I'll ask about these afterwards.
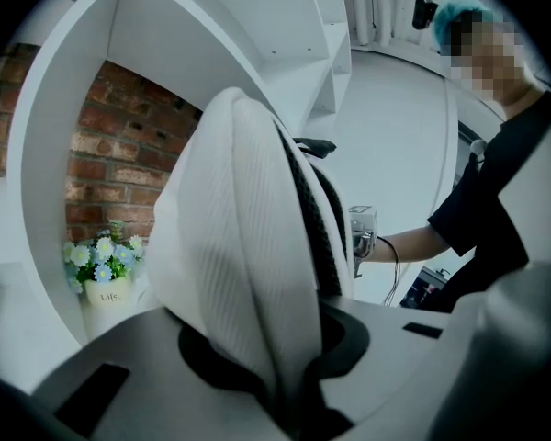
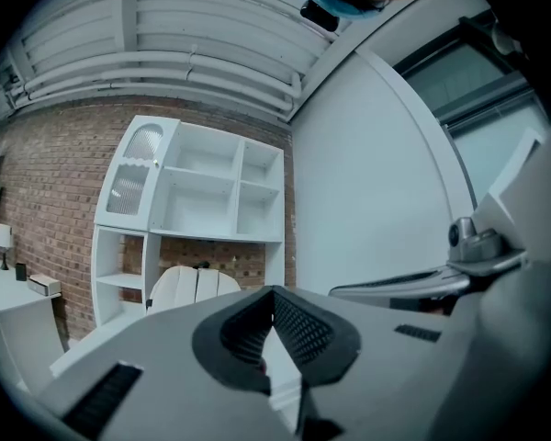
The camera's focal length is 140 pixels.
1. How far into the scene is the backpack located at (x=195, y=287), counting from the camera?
approx. 41.7 centimetres
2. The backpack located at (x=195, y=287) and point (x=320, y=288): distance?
approx. 84.0 centimetres
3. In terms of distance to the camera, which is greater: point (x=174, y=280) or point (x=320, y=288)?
point (x=320, y=288)
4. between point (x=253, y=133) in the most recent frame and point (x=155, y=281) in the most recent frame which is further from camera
point (x=253, y=133) in the most recent frame
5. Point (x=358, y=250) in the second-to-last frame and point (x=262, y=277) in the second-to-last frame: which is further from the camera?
point (x=358, y=250) in the second-to-last frame
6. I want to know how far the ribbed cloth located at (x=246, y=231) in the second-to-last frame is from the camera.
approx. 6.7 centimetres
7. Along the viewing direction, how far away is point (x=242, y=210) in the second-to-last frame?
approx. 6.8 centimetres
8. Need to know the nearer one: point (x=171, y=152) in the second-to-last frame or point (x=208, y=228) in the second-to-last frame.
point (x=208, y=228) in the second-to-last frame
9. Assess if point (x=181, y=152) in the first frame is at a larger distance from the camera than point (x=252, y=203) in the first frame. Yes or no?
yes
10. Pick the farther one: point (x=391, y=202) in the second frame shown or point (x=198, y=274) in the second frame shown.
point (x=391, y=202) in the second frame shown
